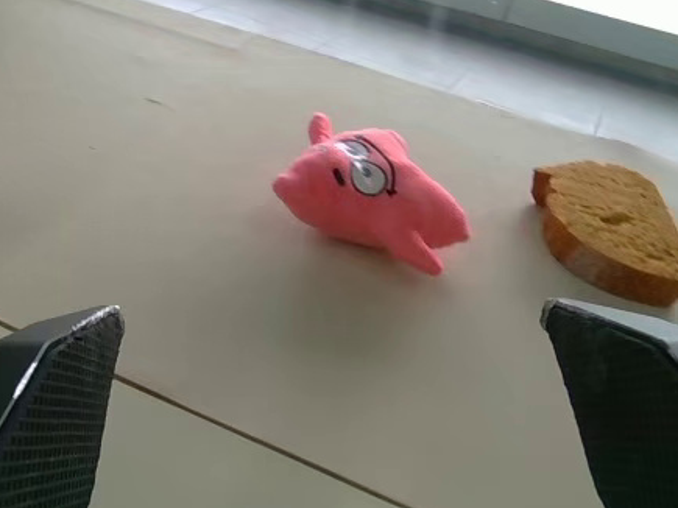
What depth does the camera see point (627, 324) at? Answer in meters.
approximately 0.09m
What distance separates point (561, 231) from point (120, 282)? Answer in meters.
approximately 0.25m
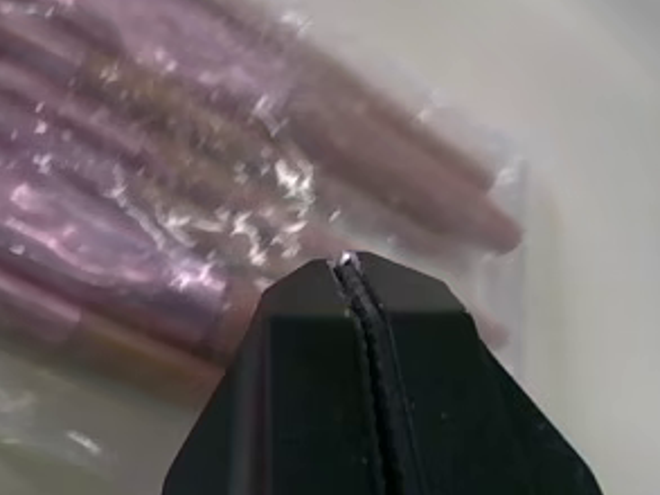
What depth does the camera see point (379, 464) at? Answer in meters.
approximately 0.06m
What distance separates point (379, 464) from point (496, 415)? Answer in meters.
approximately 0.01m
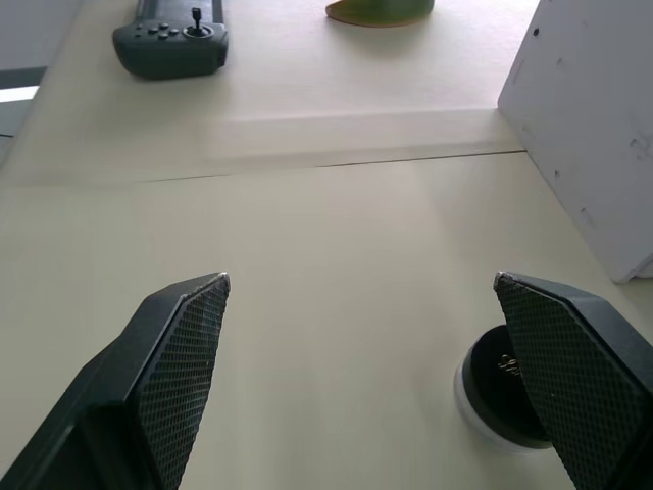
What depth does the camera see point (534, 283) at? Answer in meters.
approximately 0.08m
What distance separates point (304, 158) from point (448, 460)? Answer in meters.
approximately 0.22m
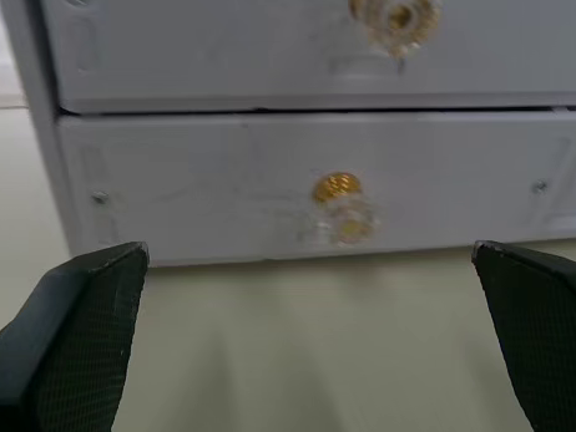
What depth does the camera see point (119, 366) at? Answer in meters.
approximately 0.08m
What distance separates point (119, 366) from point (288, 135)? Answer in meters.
approximately 0.08m
